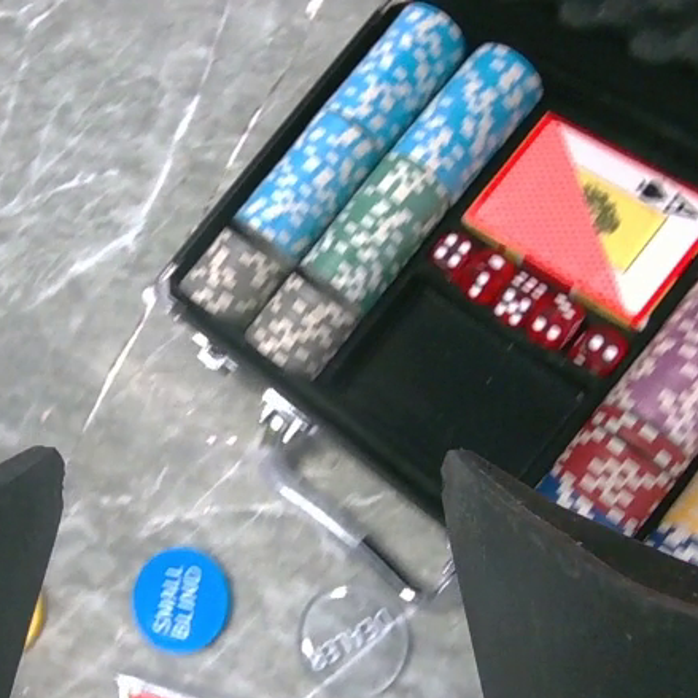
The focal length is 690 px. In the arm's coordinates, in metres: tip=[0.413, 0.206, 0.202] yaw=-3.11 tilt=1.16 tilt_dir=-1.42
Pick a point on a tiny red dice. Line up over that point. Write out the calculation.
Tiny red dice: pixel (527, 299)
Spot straight below the gripper: (366, 525)
Offset right in the image ~ 0.078 m
Offset up in the image ~ 0.095 m
Image right, in the arm's axes = (cos(yaw), sin(yaw)) = (cos(-3.11), sin(-3.11)) = (-1.000, -0.032)
Image up, in the arm's axes = (-sin(yaw), cos(yaw)) = (0.032, -1.000)
Move = offset right * image right + offset up * image up = 0.078 * (-1.000, -0.032) + 0.095 * (0.032, -1.000) = (-0.075, -0.097) m
Goal = tip + move = (0.413, 0.206) + (-0.075, -0.097) = (0.338, 0.109) m
Length of the move = sqrt((-0.075)**2 + (-0.097)**2) = 0.123 m
Lined up already (within 0.02 m)? 0.123 >= 0.02, so no
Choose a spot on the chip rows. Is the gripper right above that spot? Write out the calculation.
Chip rows: pixel (352, 175)
Spot straight below the gripper: (366, 525)
Offset right in the image ~ 0.003 m
Offset up in the image ~ 0.161 m
Image right, in the arm's axes = (cos(yaw), sin(yaw)) = (cos(-3.11), sin(-3.11)) = (-1.000, -0.032)
Image up, in the arm's axes = (-sin(yaw), cos(yaw)) = (0.032, -1.000)
Move = offset right * image right + offset up * image up = 0.003 * (-1.000, -0.032) + 0.161 * (0.032, -1.000) = (0.002, -0.161) m
Goal = tip + move = (0.413, 0.206) + (0.002, -0.161) = (0.415, 0.045) m
Length of the move = sqrt(0.002**2 + (-0.161)**2) = 0.161 m
Lined up (within 0.02 m)? 0.161 >= 0.02, so no
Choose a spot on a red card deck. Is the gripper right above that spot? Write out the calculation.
Red card deck: pixel (593, 215)
Spot straight below the gripper: (366, 525)
Offset right in the image ~ 0.110 m
Offset up in the image ~ 0.132 m
Image right, in the arm's axes = (cos(yaw), sin(yaw)) = (cos(-3.11), sin(-3.11)) = (-1.000, -0.032)
Image up, in the arm's axes = (-sin(yaw), cos(yaw)) = (0.032, -1.000)
Move = offset right * image right + offset up * image up = 0.110 * (-1.000, -0.032) + 0.132 * (0.032, -1.000) = (-0.106, -0.136) m
Goal = tip + move = (0.413, 0.206) + (-0.106, -0.136) = (0.307, 0.070) m
Length of the move = sqrt((-0.106)**2 + (-0.136)**2) = 0.172 m
Lined up (within 0.02 m)? 0.172 >= 0.02, so no
